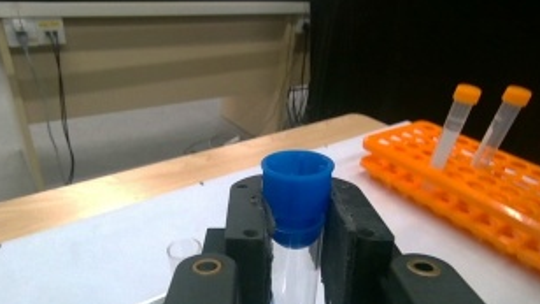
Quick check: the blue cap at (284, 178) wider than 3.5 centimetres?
No.

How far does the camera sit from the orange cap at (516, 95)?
34.6 centimetres.

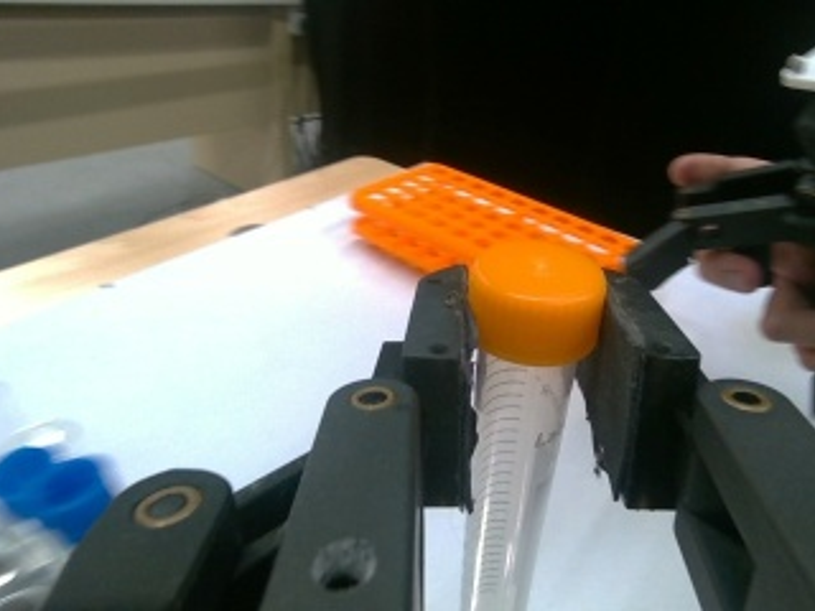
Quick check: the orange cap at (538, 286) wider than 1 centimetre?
Yes.

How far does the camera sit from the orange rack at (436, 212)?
46.3 centimetres.

